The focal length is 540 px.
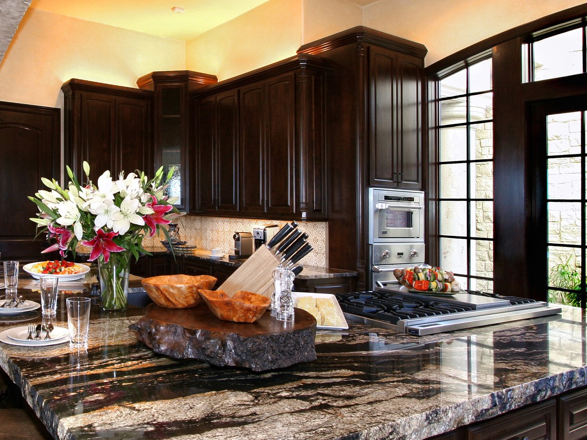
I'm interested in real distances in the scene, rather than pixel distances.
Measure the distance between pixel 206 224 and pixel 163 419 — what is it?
17.5ft

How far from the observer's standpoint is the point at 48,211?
6.80 feet

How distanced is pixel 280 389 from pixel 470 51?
401cm

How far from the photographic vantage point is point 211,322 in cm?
145

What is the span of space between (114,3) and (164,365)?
488cm

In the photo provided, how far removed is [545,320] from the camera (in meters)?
2.32

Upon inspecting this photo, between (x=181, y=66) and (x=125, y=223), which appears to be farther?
(x=181, y=66)

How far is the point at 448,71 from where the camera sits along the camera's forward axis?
4904 mm

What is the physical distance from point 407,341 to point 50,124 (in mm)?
4904

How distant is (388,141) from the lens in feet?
15.3

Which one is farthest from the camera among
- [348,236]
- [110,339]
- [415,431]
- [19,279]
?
[348,236]

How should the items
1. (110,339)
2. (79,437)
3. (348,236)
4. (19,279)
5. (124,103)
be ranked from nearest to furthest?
(79,437) < (110,339) < (19,279) < (348,236) < (124,103)

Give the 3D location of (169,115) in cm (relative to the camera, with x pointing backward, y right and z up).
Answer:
(-583, -136, 114)

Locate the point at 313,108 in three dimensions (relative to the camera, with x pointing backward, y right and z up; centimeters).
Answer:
(-470, 16, 95)

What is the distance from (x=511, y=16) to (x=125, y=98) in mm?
3679

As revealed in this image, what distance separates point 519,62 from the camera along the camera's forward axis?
4305 mm

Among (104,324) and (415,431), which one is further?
(104,324)

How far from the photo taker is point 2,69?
5.19 meters

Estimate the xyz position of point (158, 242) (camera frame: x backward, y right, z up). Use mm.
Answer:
(-6029, -1547, -260)

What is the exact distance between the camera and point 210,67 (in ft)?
20.3

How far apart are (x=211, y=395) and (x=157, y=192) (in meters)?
1.11

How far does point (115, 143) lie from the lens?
18.3 feet

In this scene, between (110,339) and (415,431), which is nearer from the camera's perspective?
(415,431)
